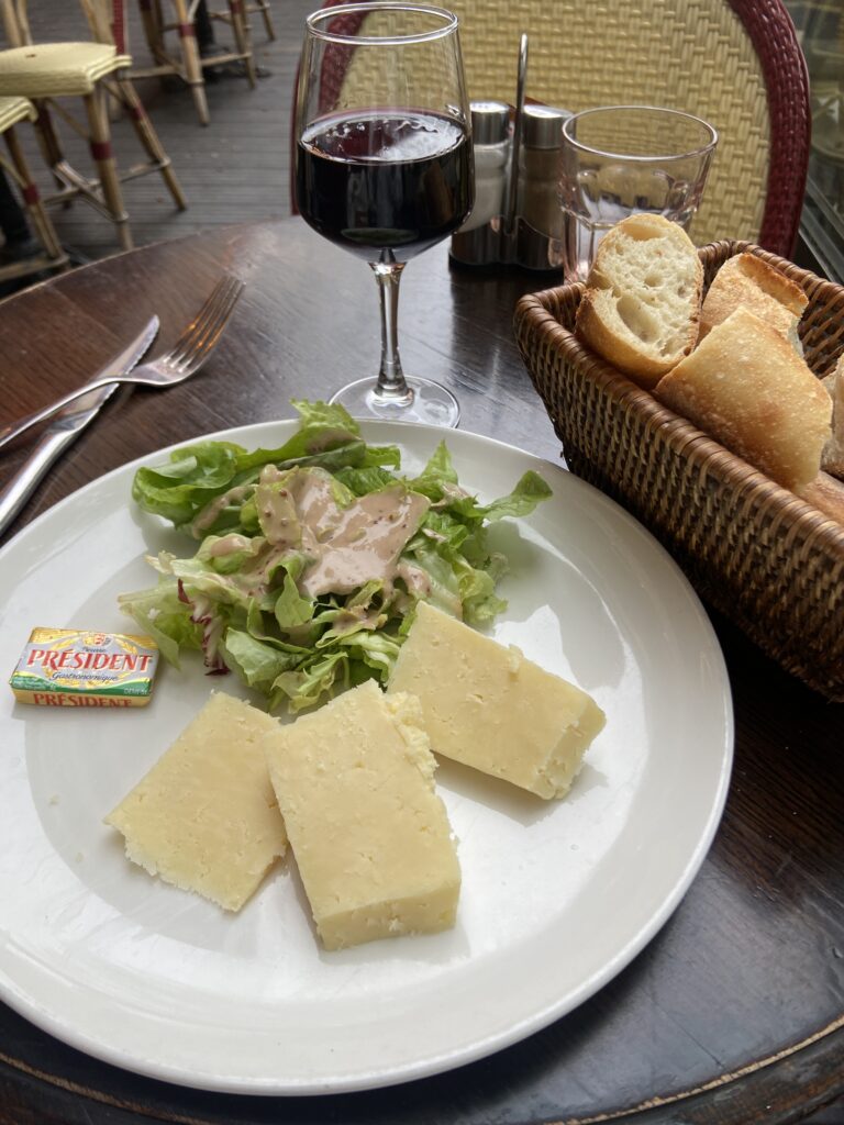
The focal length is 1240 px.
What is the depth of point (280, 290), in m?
0.72
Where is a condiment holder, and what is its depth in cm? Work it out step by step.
Position in the image: (513, 184)
Edge pixels: (509, 263), (524, 35)
Size in pixels = sqrt((524 - 509)^2 + (263 - 35)^2) = 228 px
True size ≈ 13.2 cm
Distance from the camera = focal length * true size / size in pixels = 1240 * 13.2 / 228 = 71.8 cm
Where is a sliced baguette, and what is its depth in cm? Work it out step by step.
Position in the image: (754, 397)
Edge pixels: (698, 345), (819, 463)
Size in pixels = sqrt((819 - 698)^2 + (463 - 345)^2) = 169 px
True size ≈ 6.7 cm
Distance from the camera = focal length * true size / size in pixels = 1240 * 6.7 / 169 = 49.2 cm
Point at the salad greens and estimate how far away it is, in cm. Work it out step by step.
Position in the image: (315, 556)
Edge pixels: (120, 600), (548, 496)
Size in pixels = sqrt((548 - 120)^2 + (600 - 496)^2) = 440 px
True size ≈ 18.7 cm
Distance from the camera = focal length * true size / size in pixels = 1240 * 18.7 / 440 = 52.7 cm
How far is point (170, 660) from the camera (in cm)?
49.8
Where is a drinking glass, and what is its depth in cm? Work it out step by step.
Position in the image: (626, 174)
Edge pixels: (564, 223), (699, 118)
Size in pixels = sqrt((699 - 564)^2 + (223 - 118)^2) = 171 px
True size ≈ 9.2 cm
Distance from the camera = focal length * true size / size in pixels = 1240 * 9.2 / 171 = 66.7 cm
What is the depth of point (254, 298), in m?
0.72
